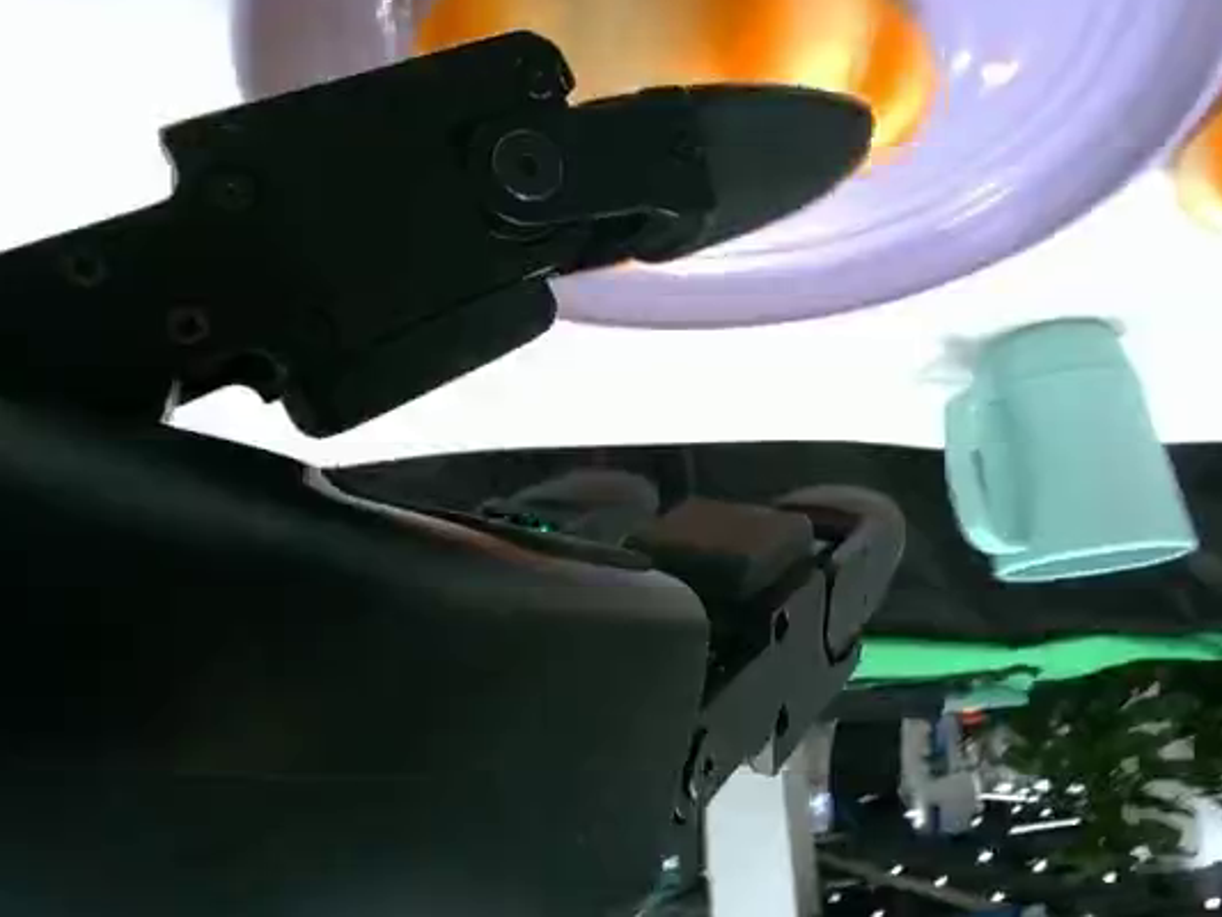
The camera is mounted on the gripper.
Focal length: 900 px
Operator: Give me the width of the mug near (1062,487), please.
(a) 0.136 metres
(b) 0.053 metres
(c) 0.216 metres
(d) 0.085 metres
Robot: (d)
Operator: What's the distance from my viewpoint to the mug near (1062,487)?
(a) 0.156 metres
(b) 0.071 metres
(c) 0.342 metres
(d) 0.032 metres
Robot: (c)
